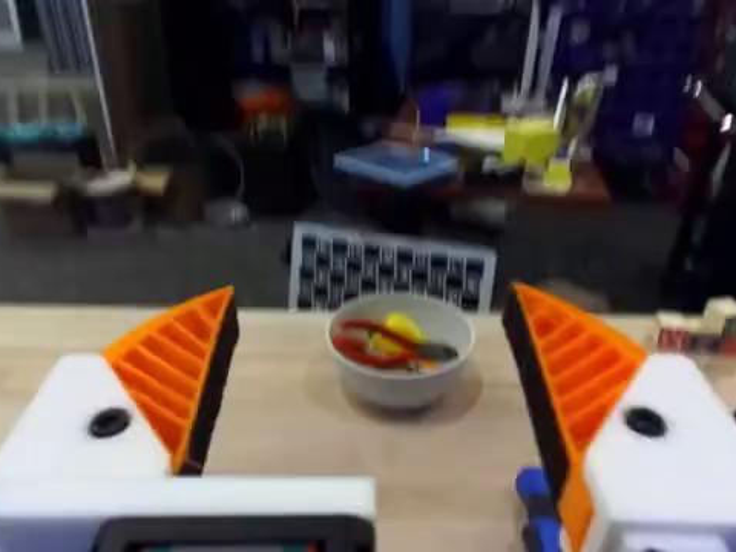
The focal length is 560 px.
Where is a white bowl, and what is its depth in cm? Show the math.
Pixel: (390, 388)
Opposite edges: (330, 351), (471, 351)
Span in the image = 471 - 330 = 141 px
Physical span: about 14.4 cm
Depth = focal length * physical span / span in the image = 560 * 14.4 / 141 = 57.2 cm
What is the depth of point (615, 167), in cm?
363.4
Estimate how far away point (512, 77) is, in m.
3.311
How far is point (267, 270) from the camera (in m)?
2.759
